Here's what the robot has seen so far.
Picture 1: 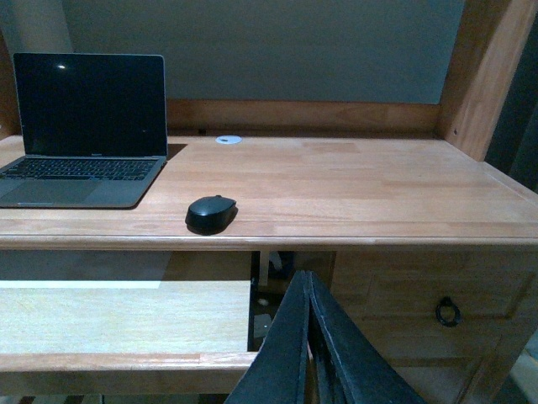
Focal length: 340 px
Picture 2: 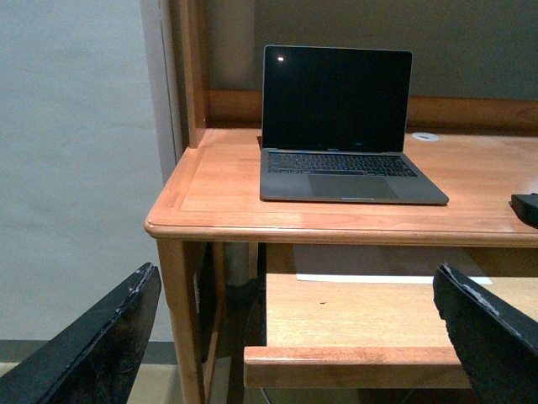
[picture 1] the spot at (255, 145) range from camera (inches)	30.7
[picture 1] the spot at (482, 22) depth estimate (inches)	28.4
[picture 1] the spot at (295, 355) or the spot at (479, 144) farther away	spot at (479, 144)
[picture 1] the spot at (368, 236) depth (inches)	18.3
